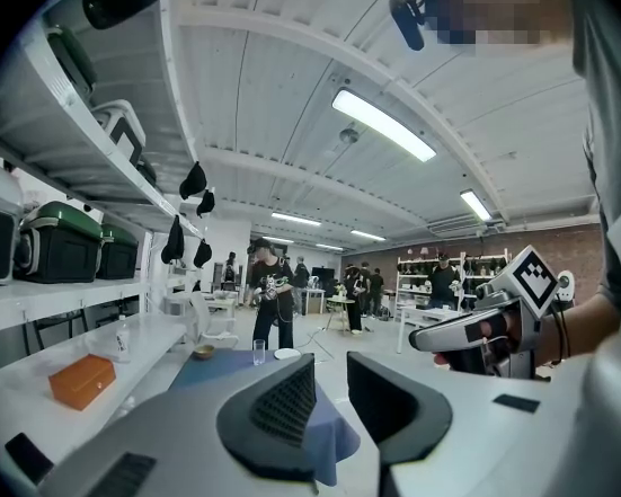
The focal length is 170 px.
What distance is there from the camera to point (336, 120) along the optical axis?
172.9cm

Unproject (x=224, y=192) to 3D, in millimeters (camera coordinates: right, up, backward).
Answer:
(-2062, 1377, -3867)

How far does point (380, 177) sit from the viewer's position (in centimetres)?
268.3

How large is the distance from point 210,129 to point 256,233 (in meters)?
3.724

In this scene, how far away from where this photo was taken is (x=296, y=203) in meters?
4.159

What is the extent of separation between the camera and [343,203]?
3819mm

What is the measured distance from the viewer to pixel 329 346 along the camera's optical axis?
2.528 m

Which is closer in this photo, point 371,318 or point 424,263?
point 424,263

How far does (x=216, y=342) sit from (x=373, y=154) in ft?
9.471

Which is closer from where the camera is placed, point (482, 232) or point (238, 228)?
point (482, 232)

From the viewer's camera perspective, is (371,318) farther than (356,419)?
Yes

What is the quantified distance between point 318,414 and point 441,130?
2.388m

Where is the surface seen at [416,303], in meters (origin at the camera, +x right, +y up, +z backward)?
(2.791, -1.427, -3.811)

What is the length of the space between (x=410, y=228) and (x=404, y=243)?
2.151 ft

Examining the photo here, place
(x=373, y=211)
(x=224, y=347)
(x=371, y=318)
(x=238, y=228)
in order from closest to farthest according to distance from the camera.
(x=224, y=347)
(x=373, y=211)
(x=371, y=318)
(x=238, y=228)

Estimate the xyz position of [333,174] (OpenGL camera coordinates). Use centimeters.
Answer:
(37.4, 130.5, -285.1)

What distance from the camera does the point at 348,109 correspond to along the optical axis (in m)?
1.237

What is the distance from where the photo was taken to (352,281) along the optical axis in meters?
3.391

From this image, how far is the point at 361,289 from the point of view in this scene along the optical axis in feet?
10.899

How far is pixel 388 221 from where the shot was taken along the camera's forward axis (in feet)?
14.313

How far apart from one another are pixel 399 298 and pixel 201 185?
16.837 feet

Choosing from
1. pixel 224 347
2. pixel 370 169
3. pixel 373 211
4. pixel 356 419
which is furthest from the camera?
pixel 373 211

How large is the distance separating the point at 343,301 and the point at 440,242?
3203 mm
